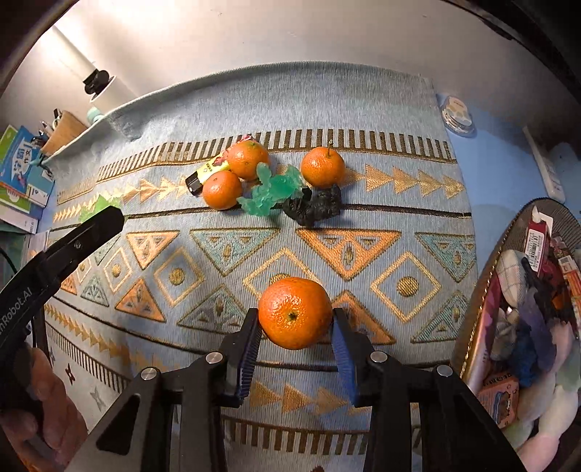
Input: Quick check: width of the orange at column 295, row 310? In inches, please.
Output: 1.4 in
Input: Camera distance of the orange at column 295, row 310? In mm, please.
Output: 104 mm
